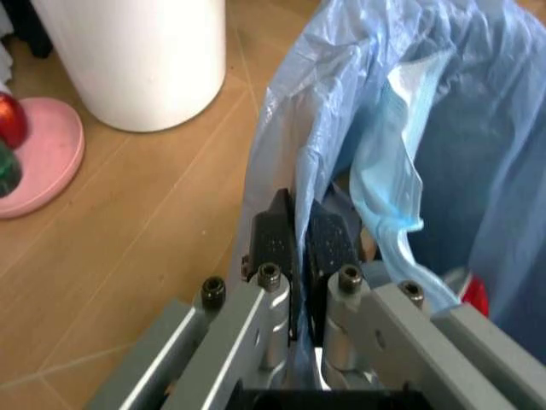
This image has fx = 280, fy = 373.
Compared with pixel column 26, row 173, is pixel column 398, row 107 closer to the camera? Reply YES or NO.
YES.

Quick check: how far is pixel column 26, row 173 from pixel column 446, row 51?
630 mm.

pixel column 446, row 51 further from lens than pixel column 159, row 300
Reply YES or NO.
NO.

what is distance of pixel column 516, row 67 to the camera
161 mm.

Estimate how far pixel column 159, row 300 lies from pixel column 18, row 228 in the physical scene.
257 mm.

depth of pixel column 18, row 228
454 mm.

